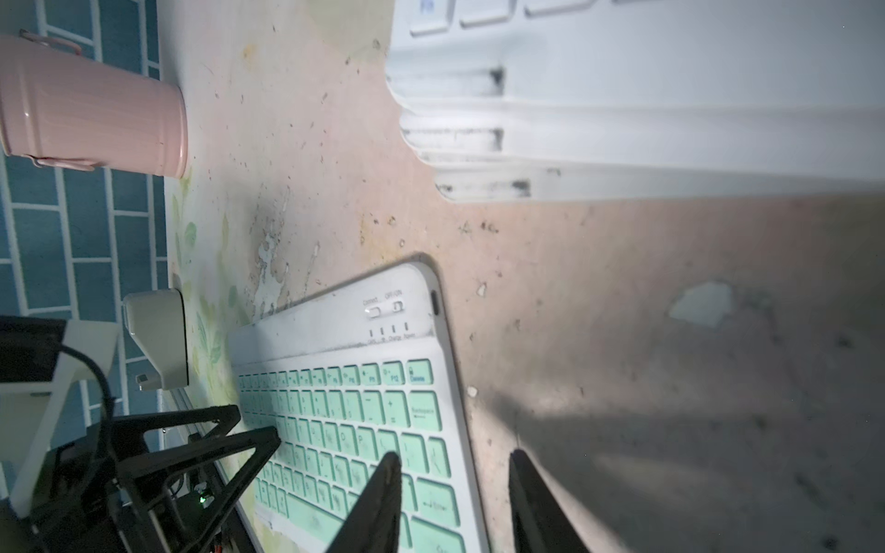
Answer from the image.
Prompt: From fingertips to the pink pencil cup at (x=96, y=105), what's the distance (centimeters)?
Response: ~40.0 centimeters

Prompt: depth of the keypad at (x=345, y=407)
(in centimeters)
Response: ~16.4 centimeters

Prompt: how much to nudge the hand left or right for the keypad at (x=345, y=407)
(in centimeters)
Response: left: 5.4 centimeters

